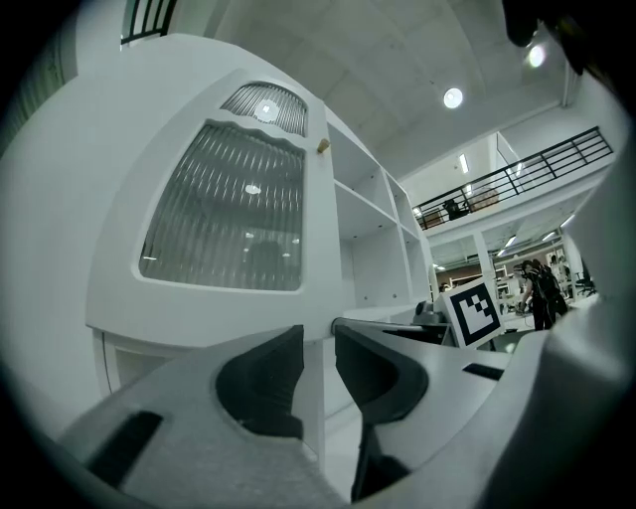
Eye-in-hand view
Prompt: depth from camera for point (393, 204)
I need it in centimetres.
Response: 57.3 cm

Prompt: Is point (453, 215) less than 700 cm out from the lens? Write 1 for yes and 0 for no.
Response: 1

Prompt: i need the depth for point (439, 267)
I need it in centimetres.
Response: 571.3 cm

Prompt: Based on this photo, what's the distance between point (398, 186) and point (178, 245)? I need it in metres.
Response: 0.932 m

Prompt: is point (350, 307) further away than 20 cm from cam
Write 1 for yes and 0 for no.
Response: 1

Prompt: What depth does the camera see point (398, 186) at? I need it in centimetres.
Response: 74.0 cm

